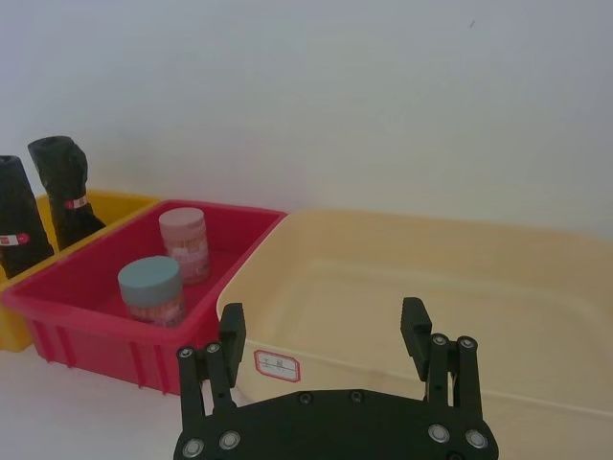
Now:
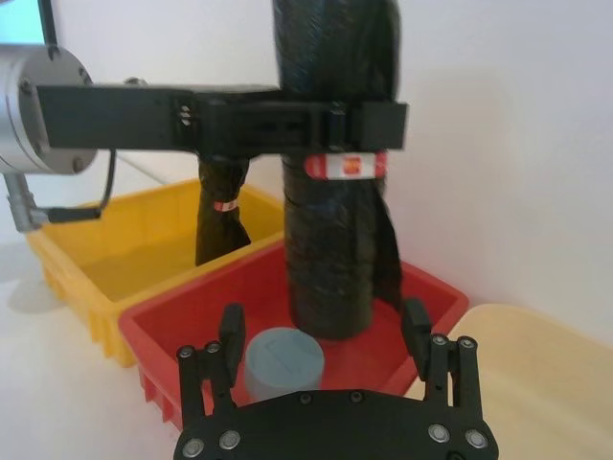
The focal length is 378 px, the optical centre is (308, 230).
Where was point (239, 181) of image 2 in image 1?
[83, 178]
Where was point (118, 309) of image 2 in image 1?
[0, 290]
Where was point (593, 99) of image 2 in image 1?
[306, 55]
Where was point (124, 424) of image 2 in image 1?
[34, 380]
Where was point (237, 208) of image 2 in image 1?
[88, 204]
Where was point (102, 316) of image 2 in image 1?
out of view
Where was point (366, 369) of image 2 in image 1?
hidden
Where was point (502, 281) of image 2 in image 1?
[304, 194]
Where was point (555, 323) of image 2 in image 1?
[341, 208]
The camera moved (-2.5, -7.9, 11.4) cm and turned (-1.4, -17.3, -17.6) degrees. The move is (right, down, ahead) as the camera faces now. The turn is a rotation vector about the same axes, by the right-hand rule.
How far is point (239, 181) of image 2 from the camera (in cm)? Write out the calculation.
Match in image 1: (83, 178)
Lens distortion: small
With the camera's turn undone = (83, 178) rotated by (1.4, 17.3, 17.6) degrees = (239, 132)
Disparity in y = 132 - 181 = -49 px
Pixels from centre = 132 - 230 = -98 px
Depth = (focal length * move down - pixels from centre * move ahead) / disparity = (378 * (-7.9) - (-98) * 11.4) / (-49) = (-2986.2 - (-1117.2)) / (-49) = -1869 / (-49) = 38.1 cm
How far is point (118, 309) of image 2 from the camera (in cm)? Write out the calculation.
Match in image 1: (0, 290)
Lens distortion: small
With the camera's turn undone = (0, 290) rotated by (1.4, 17.3, 17.6) degrees = (154, 207)
Disparity in y = 207 - 309 = -102 px
Pixels from centre = 207 - 230 = -23 px
Depth = (focal length * move down - pixels from centre * move ahead) / disparity = (378 * (-7.9) - (-23) * 11.4) / (-102) = (-2986.2 - (-262.2)) / (-102) = -2724 / (-102) = 26.7 cm
